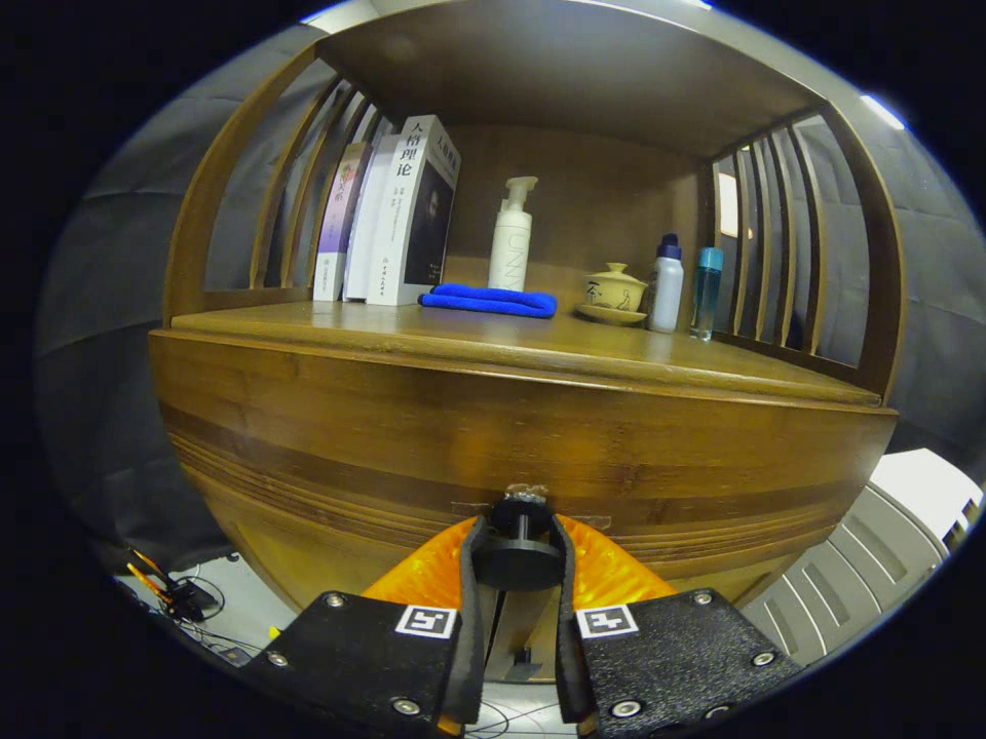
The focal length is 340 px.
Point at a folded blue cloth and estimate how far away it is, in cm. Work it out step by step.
Pixel: (490, 299)
Endpoints: (423, 293), (557, 307)
Span in pixels = sqrt((557 - 423)^2 + (307 - 293)^2) = 135 px
Real span ≈ 13.8 cm
Depth = focal length * real span / span in pixels = 340 * 13.8 / 135 = 34.8 cm
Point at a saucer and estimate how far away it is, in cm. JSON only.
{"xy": [611, 316], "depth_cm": 35.7}
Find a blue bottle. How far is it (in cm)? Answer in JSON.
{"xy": [705, 293], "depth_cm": 37.1}
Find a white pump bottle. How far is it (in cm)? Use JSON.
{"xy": [512, 238], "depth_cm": 34.5}
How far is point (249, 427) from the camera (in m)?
0.155
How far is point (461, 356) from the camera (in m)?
0.145
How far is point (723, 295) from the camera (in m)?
0.396
